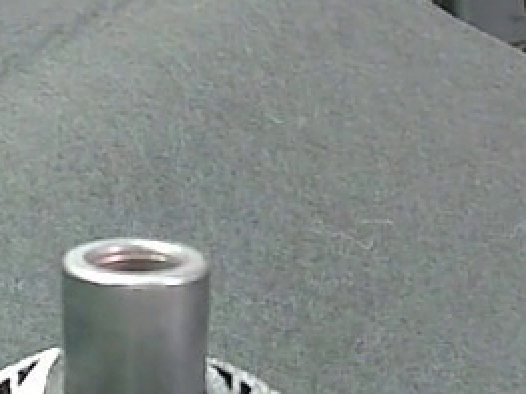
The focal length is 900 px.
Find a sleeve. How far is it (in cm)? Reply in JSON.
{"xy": [136, 349], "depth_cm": 11.5}
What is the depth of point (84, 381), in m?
0.119
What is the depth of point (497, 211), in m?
0.352
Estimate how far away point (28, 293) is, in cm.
28.7
